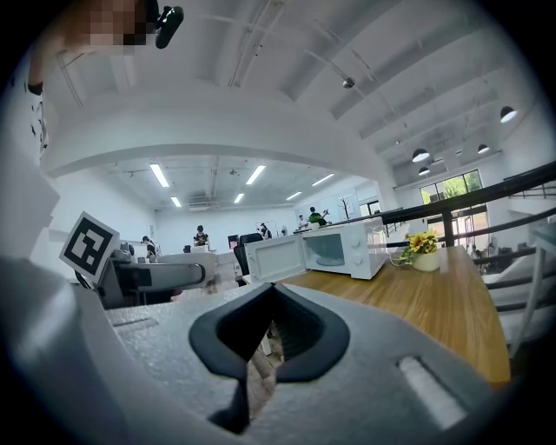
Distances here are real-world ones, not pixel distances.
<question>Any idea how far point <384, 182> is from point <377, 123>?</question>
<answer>6.9 feet</answer>
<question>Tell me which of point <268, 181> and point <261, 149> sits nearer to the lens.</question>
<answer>Point <261, 149></answer>
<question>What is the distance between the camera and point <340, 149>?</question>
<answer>8.6 feet</answer>
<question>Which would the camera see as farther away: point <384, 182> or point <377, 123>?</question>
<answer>Point <384, 182></answer>
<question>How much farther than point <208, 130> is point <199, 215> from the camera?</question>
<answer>12.6 feet</answer>
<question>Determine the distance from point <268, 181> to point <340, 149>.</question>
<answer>9.6 feet</answer>
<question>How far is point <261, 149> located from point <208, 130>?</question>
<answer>2.3 feet</answer>
